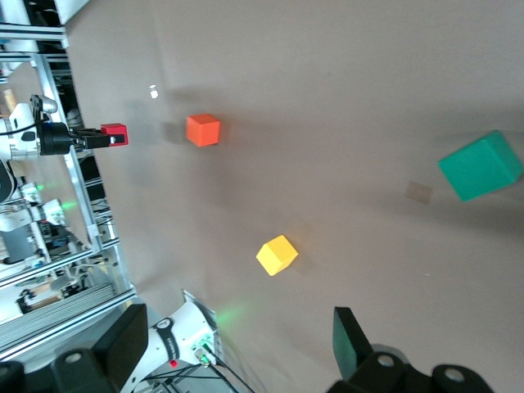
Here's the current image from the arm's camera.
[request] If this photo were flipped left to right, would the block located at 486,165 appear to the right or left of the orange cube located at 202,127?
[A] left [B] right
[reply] [A] left
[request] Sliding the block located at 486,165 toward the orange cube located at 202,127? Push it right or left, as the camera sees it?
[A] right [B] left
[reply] [B] left
